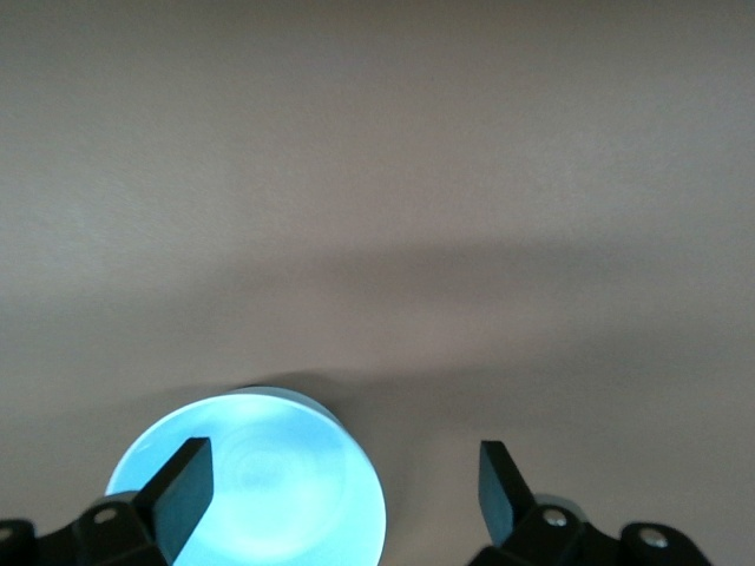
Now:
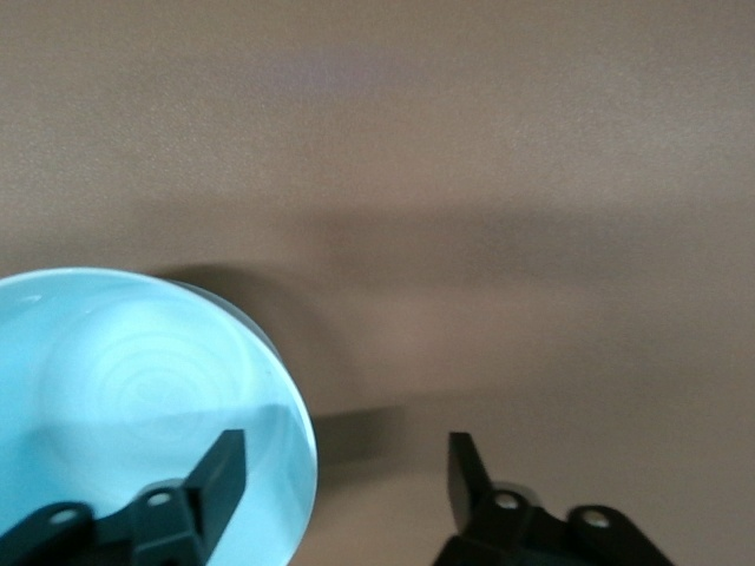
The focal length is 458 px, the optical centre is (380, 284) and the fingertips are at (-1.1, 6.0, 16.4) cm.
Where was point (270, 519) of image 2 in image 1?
[358, 538]
